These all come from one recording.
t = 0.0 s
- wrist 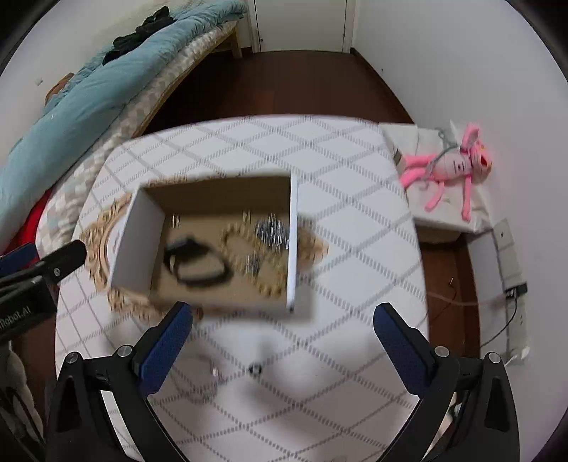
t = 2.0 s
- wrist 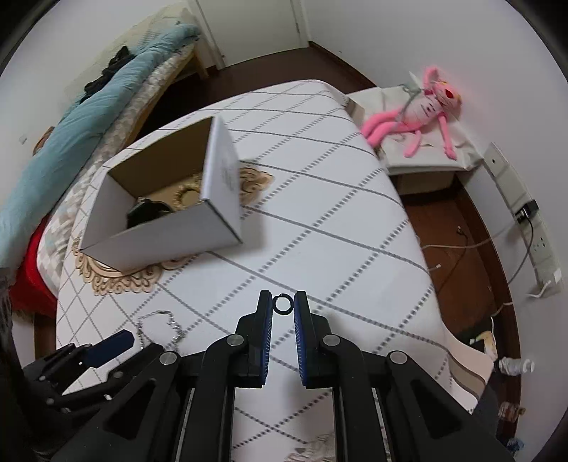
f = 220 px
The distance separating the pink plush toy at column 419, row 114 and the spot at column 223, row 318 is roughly 73 cm.
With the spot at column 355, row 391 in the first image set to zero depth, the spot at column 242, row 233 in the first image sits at 7 cm.
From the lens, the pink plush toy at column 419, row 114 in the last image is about 49 cm away.
